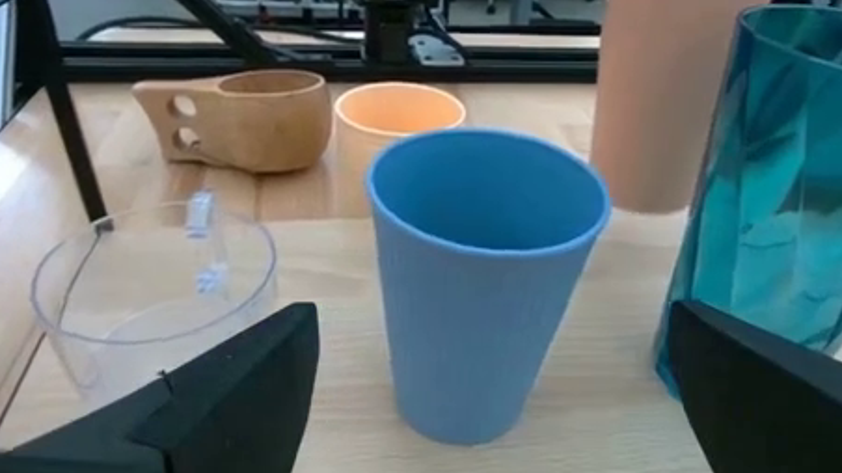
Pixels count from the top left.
[request] With y measured upward from the image's bottom edge, is the y of the blue cup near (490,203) less than the y of the tan mug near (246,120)?
Options: yes | no
[reply] yes
[request] Sorting the image centre and the tan mug by x descending, which comes first, the object or the centre?
Options: the object | the centre
[reply] the centre
[request] If a tool sweeps the blue cup rightward in the camera image, does the blue cup get closer to the tan mug?
Options: no | yes
[reply] no
[request] If the two objects were actually the same size, which would look bigger in the image, the tan mug or the blue cup?
Options: the tan mug | the blue cup
[reply] the blue cup
